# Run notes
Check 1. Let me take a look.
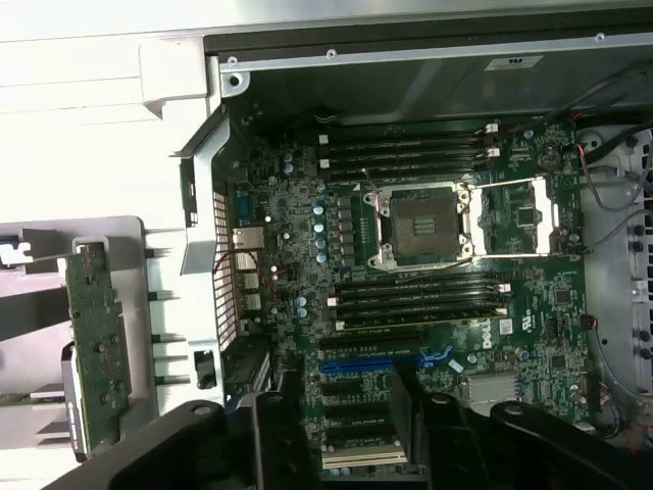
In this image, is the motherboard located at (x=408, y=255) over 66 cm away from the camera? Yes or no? No.
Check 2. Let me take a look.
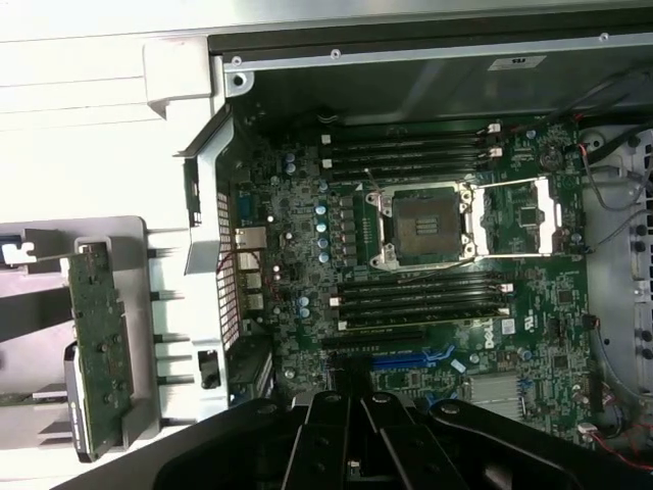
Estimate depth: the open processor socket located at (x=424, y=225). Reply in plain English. Measured from the camera, the open processor socket located at (x=424, y=225) is 35.2 cm away.
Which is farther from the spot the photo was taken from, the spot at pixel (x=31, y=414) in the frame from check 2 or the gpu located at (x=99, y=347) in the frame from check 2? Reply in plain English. Out of the spot at pixel (x=31, y=414) in the frame from check 2 and the gpu located at (x=99, y=347) in the frame from check 2, the one further from the camera is the spot at pixel (x=31, y=414) in the frame from check 2.
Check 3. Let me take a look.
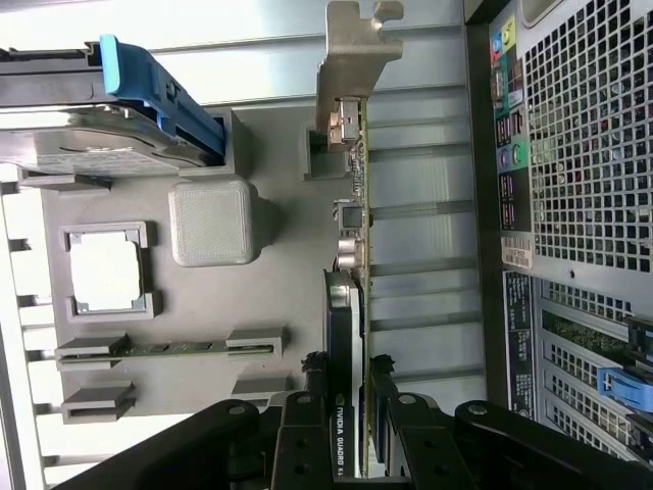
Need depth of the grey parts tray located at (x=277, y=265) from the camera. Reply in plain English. In this image, the depth of the grey parts tray located at (x=277, y=265) is roughly 27.9 cm.
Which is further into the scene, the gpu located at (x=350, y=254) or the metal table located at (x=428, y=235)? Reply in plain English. From the camera's viewpoint, the farther of the gpu located at (x=350, y=254) and the metal table located at (x=428, y=235) is the metal table.
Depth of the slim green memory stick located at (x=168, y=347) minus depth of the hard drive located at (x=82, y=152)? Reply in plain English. Taking the hard drive located at (x=82, y=152) as the reference, the slim green memory stick located at (x=168, y=347) is farther away by 10.2 cm.
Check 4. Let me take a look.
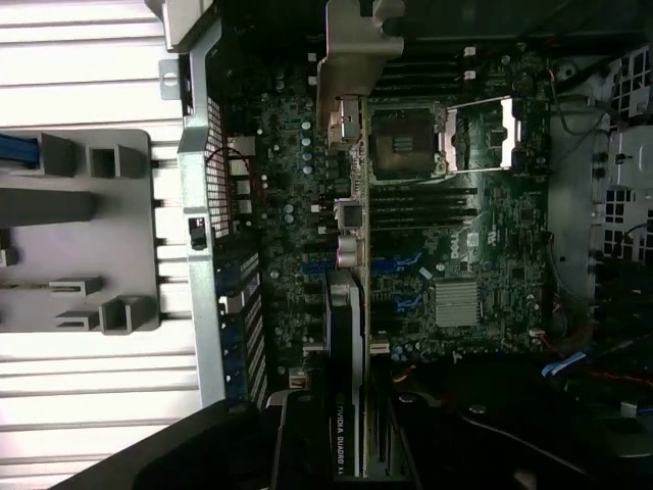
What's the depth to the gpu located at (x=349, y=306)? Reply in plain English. The distance between the camera and the gpu located at (x=349, y=306) comes out to 14.0 cm.
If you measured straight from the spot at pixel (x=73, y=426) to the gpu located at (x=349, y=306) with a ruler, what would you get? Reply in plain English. The segment joining the spot at pixel (x=73, y=426) and the gpu located at (x=349, y=306) has a length of 45.6 cm.
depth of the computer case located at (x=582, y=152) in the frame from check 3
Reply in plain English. The range from the camera to the computer case located at (x=582, y=152) in the frame from check 3 is 18.0 cm.
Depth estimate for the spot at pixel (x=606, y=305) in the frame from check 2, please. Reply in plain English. The spot at pixel (x=606, y=305) in the frame from check 2 lies at roughly 36.5 cm from the camera.
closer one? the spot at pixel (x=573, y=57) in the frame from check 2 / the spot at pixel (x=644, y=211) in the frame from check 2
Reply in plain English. Of the spot at pixel (x=644, y=211) in the frame from check 2 and the spot at pixel (x=573, y=57) in the frame from check 2, the one nearer the lens is the spot at pixel (x=573, y=57) in the frame from check 2.
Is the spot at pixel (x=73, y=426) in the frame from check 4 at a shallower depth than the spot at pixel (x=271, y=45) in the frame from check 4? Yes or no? No.
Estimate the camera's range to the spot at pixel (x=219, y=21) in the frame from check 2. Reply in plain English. The z-distance from the camera to the spot at pixel (x=219, y=21) in the frame from check 2 is 36.3 cm.
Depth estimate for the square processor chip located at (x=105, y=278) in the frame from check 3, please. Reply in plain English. The camera is separated from the square processor chip located at (x=105, y=278) in the frame from check 3 by 26.0 cm.
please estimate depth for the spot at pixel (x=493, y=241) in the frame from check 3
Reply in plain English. The spot at pixel (x=493, y=241) in the frame from check 3 has a depth from the camera of 26.7 cm.
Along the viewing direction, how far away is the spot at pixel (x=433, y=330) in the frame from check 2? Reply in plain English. The range from the camera to the spot at pixel (x=433, y=330) in the frame from check 2 is 35.6 cm.
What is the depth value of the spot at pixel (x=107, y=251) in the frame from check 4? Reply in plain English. The range from the camera to the spot at pixel (x=107, y=251) in the frame from check 4 is 41.4 cm.
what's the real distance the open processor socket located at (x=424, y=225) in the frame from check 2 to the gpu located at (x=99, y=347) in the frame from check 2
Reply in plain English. The straight-line distance between the open processor socket located at (x=424, y=225) in the frame from check 2 and the gpu located at (x=99, y=347) in the frame from check 2 is 28.2 cm.
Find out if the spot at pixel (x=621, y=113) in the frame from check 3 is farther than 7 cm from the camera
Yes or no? Yes.
